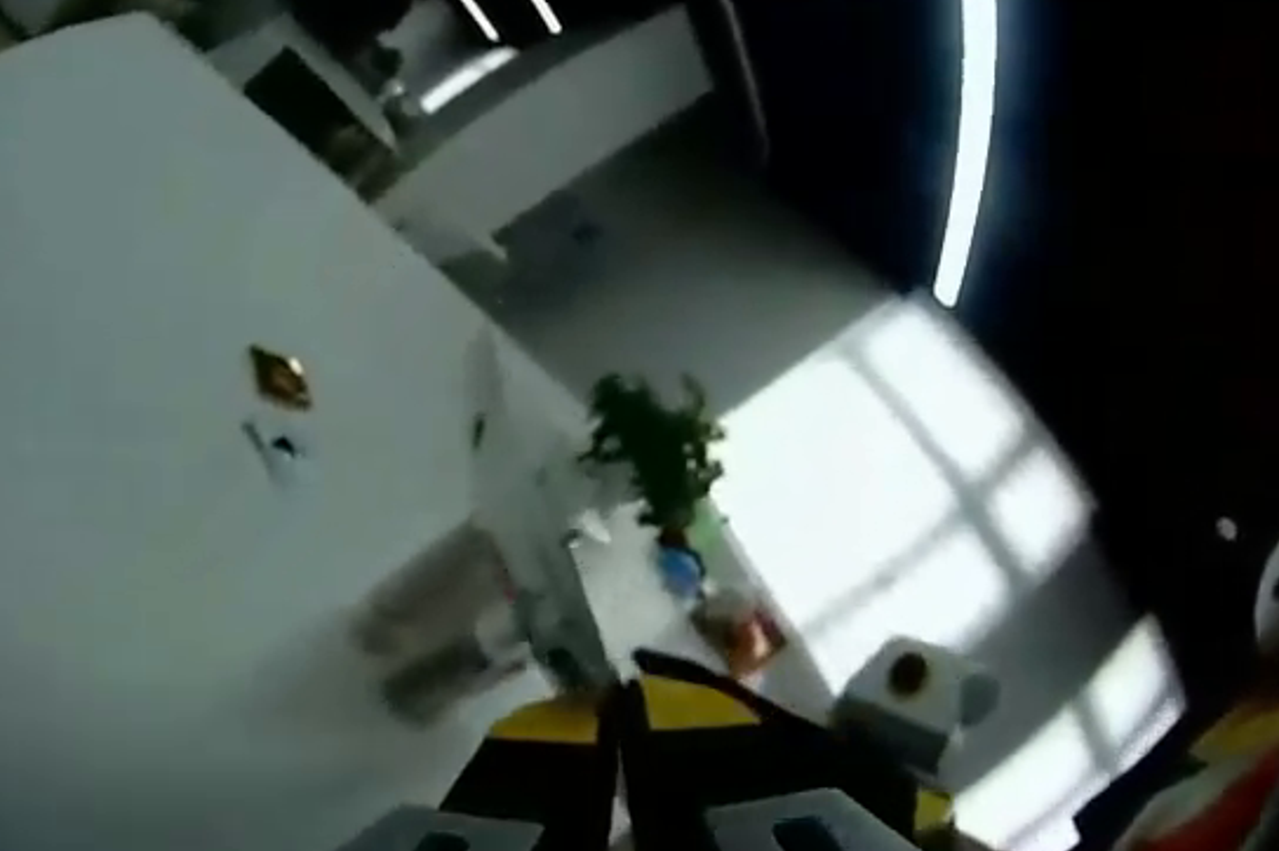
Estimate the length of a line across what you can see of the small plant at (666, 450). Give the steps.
Actual size ≈ 36.2 cm
Edge pixels: (598, 382), (709, 493)
Size in pixels = sqrt((709 - 598)^2 + (493 - 382)^2) = 157 px
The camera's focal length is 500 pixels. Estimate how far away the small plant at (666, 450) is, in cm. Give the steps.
Depth = focal length * actual size / size in pixels = 500 * 36.2 / 157 = 115.3 cm
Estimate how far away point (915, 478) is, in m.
2.16
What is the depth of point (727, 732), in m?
0.08
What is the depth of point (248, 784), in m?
0.16
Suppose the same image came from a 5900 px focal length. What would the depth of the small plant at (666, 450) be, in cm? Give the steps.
Depth = focal length * actual size / size in pixels = 5900 * 36.2 / 157 = 1360.4 cm
